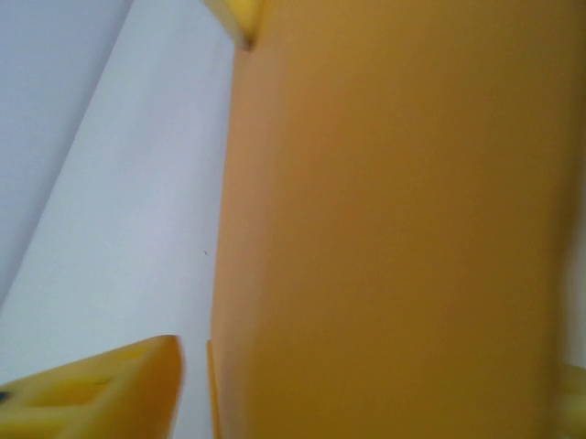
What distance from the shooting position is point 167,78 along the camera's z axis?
0.42 m

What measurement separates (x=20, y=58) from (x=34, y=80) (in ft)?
0.10

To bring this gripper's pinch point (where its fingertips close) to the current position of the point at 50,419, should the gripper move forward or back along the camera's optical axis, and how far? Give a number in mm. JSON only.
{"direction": "back", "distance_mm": 35}

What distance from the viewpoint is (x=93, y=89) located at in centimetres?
49.4

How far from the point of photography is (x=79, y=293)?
0.35 m

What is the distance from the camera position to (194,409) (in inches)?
9.93

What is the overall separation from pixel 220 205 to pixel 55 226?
0.776ft

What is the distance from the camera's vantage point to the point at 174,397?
9.0 cm

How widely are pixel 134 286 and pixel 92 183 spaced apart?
16.0 centimetres

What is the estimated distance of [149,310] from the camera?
0.996ft

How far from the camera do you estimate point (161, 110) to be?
40.0 centimetres

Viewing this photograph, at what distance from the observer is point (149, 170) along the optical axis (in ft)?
1.22

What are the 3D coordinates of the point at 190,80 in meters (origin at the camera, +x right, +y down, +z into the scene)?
(-0.110, -0.155, 0.396)

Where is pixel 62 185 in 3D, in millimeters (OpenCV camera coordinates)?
(-280, -42, 439)

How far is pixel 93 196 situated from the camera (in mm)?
401

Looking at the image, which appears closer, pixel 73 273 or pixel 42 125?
pixel 73 273

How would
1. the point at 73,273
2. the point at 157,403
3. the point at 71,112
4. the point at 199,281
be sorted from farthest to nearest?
the point at 71,112, the point at 73,273, the point at 199,281, the point at 157,403

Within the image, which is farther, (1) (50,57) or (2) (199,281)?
(1) (50,57)

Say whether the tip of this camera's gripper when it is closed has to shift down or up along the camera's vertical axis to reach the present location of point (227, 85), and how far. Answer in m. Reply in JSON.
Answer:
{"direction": "up", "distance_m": 0.170}

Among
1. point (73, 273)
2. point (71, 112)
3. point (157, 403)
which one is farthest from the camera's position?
point (71, 112)

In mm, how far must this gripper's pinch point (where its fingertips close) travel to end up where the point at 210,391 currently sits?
189

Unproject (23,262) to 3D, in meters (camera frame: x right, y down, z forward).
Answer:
(-0.313, 0.050, 0.417)

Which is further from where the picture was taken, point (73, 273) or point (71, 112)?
point (71, 112)

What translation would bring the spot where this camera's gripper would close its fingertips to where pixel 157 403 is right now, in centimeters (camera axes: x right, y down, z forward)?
(-3.2, 0.7, -1.2)

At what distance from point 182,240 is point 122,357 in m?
0.24

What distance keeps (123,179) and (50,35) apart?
1.054 feet
